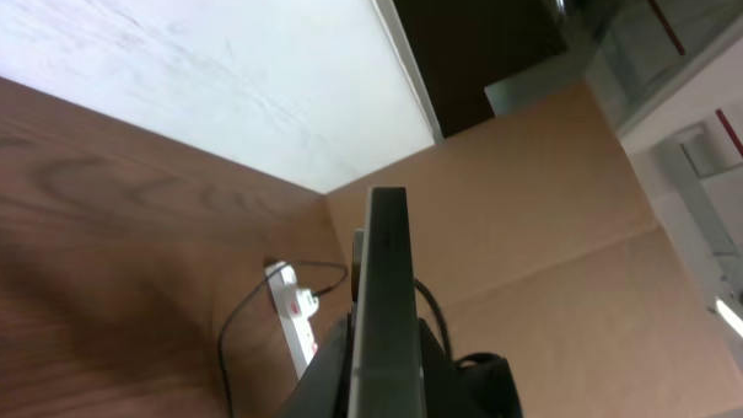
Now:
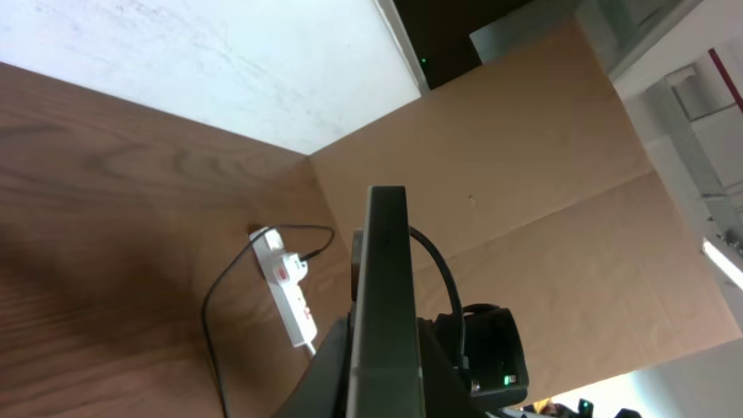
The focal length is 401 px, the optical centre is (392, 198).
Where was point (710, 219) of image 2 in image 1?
[723, 278]
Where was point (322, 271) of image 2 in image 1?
[332, 307]
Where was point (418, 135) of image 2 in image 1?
[430, 181]
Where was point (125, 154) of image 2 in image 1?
[162, 186]
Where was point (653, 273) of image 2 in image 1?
[661, 329]
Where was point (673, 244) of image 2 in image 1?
[680, 300]
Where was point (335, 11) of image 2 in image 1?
[363, 67]
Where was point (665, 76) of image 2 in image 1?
[672, 134]
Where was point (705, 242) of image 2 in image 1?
[717, 301]
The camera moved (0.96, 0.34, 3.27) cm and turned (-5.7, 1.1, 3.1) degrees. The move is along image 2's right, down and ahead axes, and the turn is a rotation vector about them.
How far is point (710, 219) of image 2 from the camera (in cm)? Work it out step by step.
Same point in image 1: (723, 278)
Lens distortion: small
Corrected for the turn = (723, 278) rotated by (5.7, -1.1, -3.1) degrees = (709, 219)
Disparity in x = 709 - 710 = -1 px, too small to triangulate
Depth by eye ≈ 288.5 cm
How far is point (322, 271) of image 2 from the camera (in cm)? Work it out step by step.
Same point in image 1: (332, 307)
Lens distortion: small
Corrected for the turn = (332, 307) rotated by (5.7, -1.1, -3.1) degrees = (330, 269)
Disparity in x = 330 - 322 = 8 px, too small to triangulate
Depth by eye ≈ 89.1 cm
